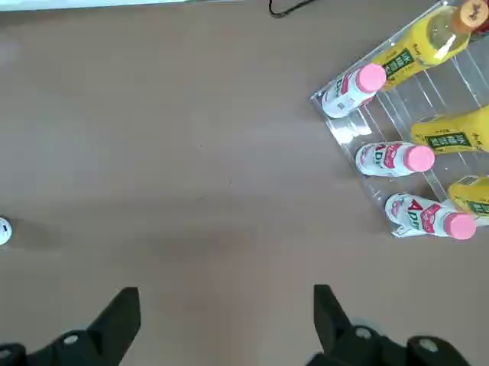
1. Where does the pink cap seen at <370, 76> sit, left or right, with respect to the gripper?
Right
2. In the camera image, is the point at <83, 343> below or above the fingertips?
Below
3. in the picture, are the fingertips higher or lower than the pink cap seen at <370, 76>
Lower
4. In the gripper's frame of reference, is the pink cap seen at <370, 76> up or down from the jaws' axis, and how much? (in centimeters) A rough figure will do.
Up: 18 cm
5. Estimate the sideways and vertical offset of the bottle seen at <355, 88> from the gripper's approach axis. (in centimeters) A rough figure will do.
Right: 17 cm, up: 16 cm
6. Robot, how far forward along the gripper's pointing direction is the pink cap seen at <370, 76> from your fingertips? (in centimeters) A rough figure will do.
28 cm
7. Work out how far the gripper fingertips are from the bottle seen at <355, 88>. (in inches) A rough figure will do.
15 in
